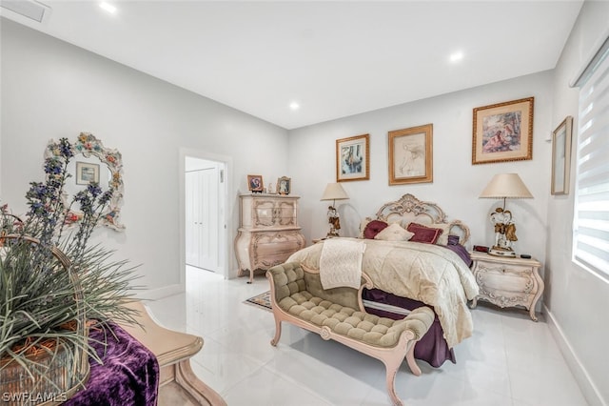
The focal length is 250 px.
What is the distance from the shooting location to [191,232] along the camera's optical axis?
5.31 meters

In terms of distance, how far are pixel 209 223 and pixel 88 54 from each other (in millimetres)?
2940

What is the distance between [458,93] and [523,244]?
2.24 m

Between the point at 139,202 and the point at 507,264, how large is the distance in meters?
4.57

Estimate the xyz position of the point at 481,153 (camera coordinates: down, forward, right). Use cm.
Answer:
(-68, 351, 246)

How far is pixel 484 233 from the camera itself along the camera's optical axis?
3.47 meters

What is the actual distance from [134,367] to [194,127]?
147 inches

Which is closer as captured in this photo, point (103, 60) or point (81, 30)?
point (81, 30)

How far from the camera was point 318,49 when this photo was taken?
270 centimetres

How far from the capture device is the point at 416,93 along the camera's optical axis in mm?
3781

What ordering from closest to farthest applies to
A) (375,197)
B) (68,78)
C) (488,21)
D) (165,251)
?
(488,21)
(68,78)
(165,251)
(375,197)

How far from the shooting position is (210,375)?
6.36 ft

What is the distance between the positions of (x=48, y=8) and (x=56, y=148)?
1232mm

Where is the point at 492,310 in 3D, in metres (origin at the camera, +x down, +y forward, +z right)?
(1.34, 3.16, 2.34)

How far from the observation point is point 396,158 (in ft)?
13.9

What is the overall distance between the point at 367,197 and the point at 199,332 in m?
3.27

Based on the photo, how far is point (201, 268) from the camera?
5.14 metres

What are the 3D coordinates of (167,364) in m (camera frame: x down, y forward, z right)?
(0.51, 0.79, -0.43)

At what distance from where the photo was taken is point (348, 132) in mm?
4785

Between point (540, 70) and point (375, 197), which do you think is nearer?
point (540, 70)

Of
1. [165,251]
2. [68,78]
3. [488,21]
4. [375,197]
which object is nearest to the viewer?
[488,21]

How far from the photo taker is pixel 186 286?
4.00 meters
